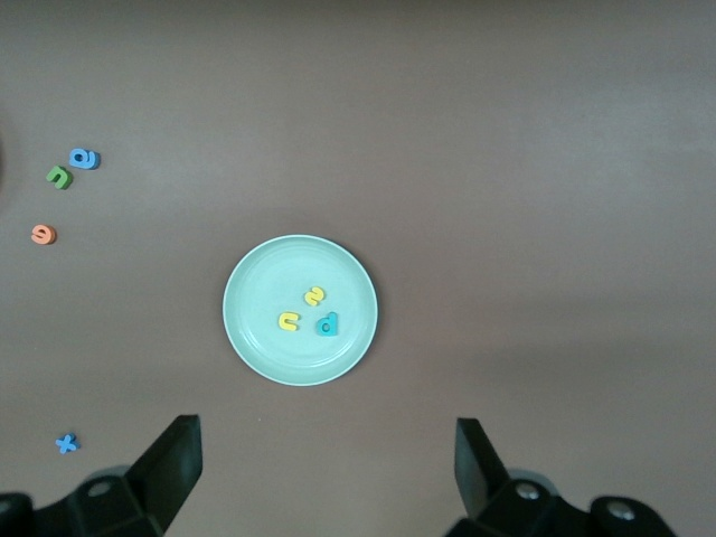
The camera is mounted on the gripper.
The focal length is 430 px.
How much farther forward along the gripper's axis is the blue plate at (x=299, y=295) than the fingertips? ~41cm
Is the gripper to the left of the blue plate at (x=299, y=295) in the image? no
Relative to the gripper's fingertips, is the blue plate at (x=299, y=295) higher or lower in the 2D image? higher
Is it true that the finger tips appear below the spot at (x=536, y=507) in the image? no
